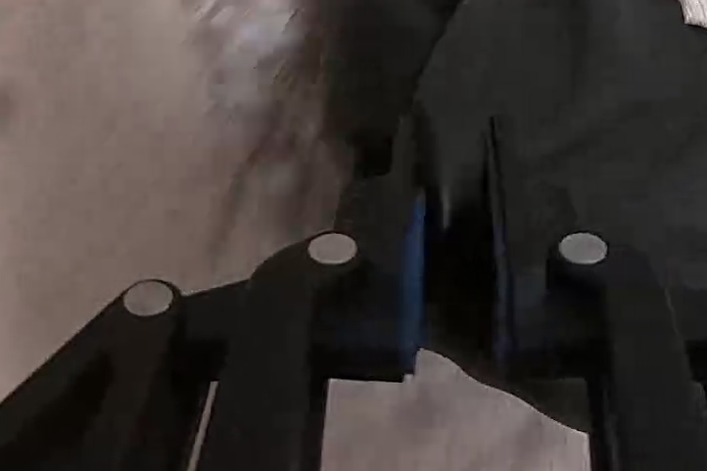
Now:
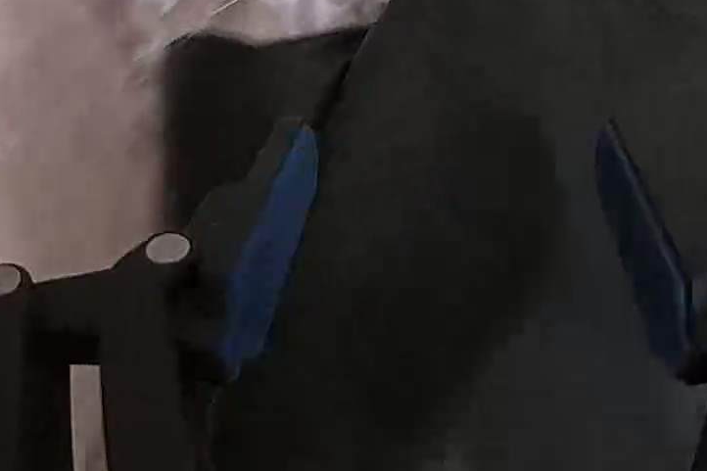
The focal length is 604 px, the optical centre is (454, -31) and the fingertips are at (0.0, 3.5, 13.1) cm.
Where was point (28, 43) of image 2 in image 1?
[120, 46]
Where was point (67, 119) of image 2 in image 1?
[146, 127]
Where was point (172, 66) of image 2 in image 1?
[257, 109]
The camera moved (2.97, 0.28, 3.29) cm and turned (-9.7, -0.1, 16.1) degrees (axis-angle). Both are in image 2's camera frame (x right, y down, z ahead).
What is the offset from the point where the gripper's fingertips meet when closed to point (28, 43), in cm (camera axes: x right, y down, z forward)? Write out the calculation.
In image 1: (120, 46)
Lens distortion: too large to triangulate
Depth by eye ~ 16.0 cm
Right of the camera ~ -13.9 cm
Down from the camera ~ 2.4 cm
Offset = (right, down, depth) - fingertips = (-13.9, 2.4, 16.0) - (0.0, 3.5, 13.1) = (-13.9, -1.1, 2.9) cm
If I closed now, would that point be between the fingertips? no
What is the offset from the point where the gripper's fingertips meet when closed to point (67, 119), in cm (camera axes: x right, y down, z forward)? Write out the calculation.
In image 1: (146, 127)
Lens distortion: too large to triangulate
Depth by eye ~ 15.0 cm
Right of the camera ~ -11.6 cm
Down from the camera ~ 4.5 cm
Offset = (right, down, depth) - fingertips = (-11.6, 4.5, 15.0) - (0.0, 3.5, 13.1) = (-11.6, 1.0, 1.9) cm
If I closed now, would that point be between the fingertips? no
